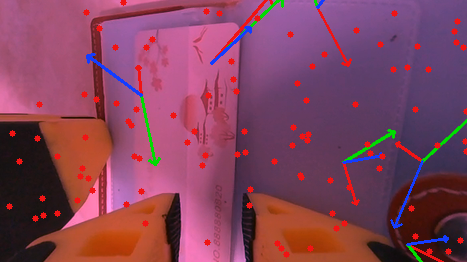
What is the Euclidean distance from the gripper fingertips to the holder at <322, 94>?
46 mm

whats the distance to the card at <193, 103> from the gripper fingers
35 mm

